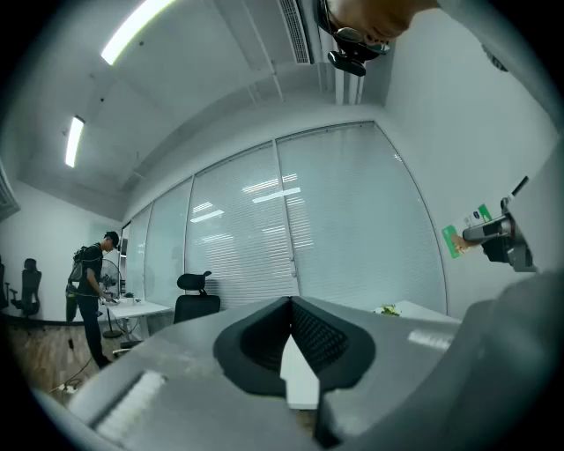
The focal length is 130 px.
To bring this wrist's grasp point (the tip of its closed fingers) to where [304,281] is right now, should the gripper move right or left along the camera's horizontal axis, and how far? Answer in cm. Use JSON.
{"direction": "right", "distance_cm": 13.0}

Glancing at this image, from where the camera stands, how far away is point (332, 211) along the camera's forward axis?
89.1cm

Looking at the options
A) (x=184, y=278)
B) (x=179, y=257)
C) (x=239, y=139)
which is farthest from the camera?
(x=239, y=139)

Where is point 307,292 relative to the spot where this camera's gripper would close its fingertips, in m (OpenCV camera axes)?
(0.152, 0.380, 0.689)

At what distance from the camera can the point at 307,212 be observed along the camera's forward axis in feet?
3.06

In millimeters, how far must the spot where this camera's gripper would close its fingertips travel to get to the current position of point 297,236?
806

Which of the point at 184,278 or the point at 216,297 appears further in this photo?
the point at 184,278

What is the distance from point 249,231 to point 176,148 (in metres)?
2.30

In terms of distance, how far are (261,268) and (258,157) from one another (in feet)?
3.32

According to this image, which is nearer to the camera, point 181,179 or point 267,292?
point 267,292

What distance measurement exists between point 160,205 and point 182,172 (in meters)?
0.59

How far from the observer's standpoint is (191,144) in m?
1.64

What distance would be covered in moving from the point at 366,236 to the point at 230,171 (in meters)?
1.33

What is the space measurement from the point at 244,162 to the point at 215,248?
870mm

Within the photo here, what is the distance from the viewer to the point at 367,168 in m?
0.89

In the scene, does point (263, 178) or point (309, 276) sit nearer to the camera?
point (309, 276)

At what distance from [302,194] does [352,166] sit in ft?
1.52

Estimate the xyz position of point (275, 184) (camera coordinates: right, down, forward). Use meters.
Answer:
(-0.064, -0.340, 1.058)

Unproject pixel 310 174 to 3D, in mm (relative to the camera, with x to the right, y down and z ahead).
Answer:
(217, -407, 1005)

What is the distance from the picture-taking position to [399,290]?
63.8 centimetres

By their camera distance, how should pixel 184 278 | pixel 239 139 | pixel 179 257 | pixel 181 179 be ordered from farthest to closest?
pixel 181 179 > pixel 239 139 > pixel 179 257 > pixel 184 278

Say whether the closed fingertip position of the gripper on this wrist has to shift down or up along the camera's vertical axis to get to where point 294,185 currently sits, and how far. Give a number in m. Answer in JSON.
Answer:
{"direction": "up", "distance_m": 0.373}

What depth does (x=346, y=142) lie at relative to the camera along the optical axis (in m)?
1.00

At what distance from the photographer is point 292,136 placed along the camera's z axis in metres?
1.14

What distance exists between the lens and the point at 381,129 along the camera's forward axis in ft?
3.04

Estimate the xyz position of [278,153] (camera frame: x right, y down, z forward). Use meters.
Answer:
(-0.048, -0.671, 1.142)

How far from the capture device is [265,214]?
1.01 m
